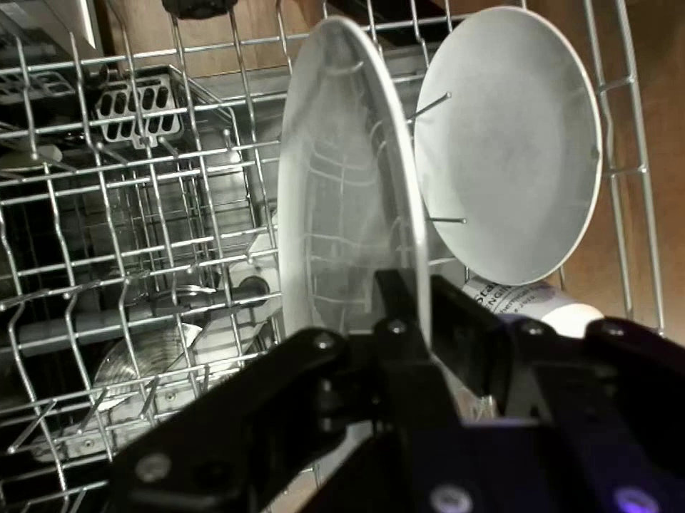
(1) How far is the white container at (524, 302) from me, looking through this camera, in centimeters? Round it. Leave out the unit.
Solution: 41
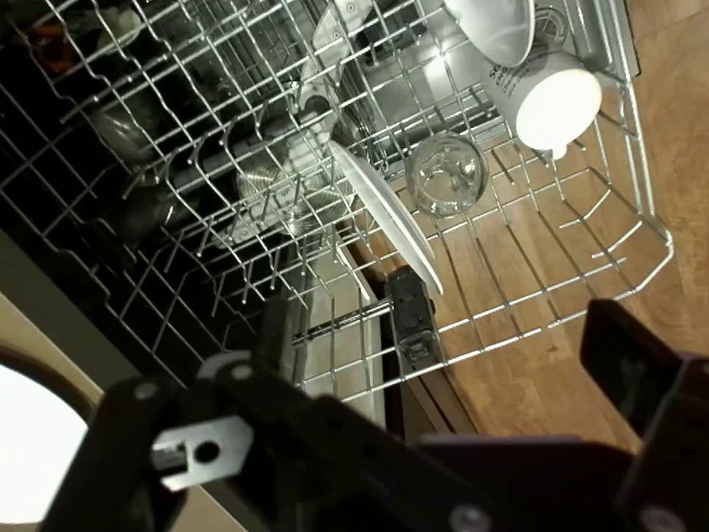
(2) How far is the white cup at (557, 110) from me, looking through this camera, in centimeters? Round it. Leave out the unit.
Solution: 50
